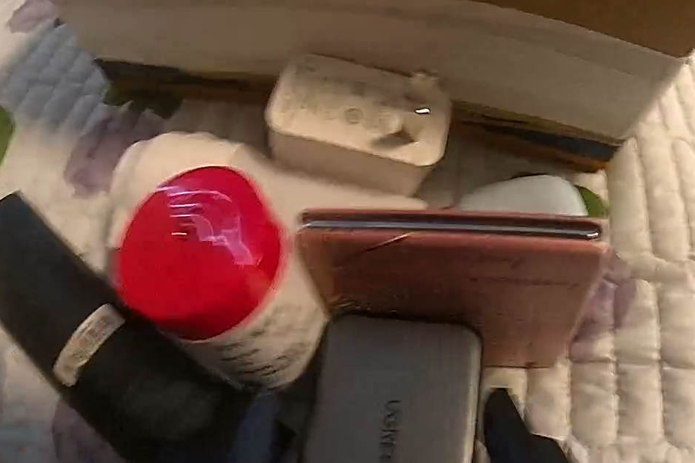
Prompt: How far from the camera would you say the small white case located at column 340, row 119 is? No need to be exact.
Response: 5 inches

